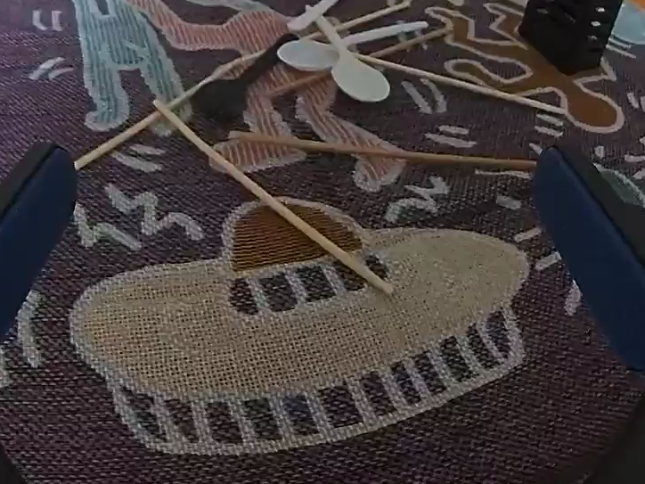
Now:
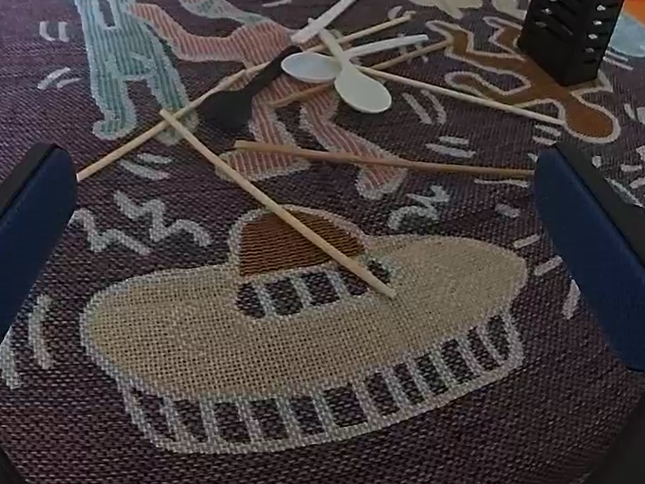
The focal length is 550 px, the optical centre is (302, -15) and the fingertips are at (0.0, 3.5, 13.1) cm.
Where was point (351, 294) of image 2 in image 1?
[347, 289]
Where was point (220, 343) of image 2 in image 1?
[212, 341]
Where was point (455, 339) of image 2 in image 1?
[454, 336]
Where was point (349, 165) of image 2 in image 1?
[346, 156]
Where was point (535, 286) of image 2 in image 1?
[537, 281]
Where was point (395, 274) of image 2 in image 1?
[393, 269]
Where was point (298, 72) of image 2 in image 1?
[294, 60]
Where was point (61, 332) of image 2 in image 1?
[51, 330]
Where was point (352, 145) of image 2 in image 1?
[349, 135]
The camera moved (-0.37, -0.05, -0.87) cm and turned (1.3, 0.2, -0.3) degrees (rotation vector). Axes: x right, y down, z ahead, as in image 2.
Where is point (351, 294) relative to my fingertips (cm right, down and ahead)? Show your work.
Same point in image 1: (347, 289)
Lens distortion: too large to triangulate
Estimated depth ≈ 23.9 cm
Right of the camera ≈ 2.4 cm
Down from the camera ≈ 15.1 cm
Offset = (right, down, depth) - fingertips = (2.4, 15.1, 23.9) - (0.0, 3.5, 13.1) = (2.4, 11.6, 10.8) cm
Would closing now pinch that exact spot? no
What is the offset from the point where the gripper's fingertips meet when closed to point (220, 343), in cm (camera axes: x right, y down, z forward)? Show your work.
Same point in image 1: (212, 341)
Lens distortion: too large to triangulate
Estimated depth ≈ 20.5 cm
Right of the camera ≈ -3.6 cm
Down from the camera ≈ 15.9 cm
Offset = (right, down, depth) - fingertips = (-3.6, 15.9, 20.5) - (0.0, 3.5, 13.1) = (-3.6, 12.4, 7.4) cm
Would closing now pinch that exact spot? no
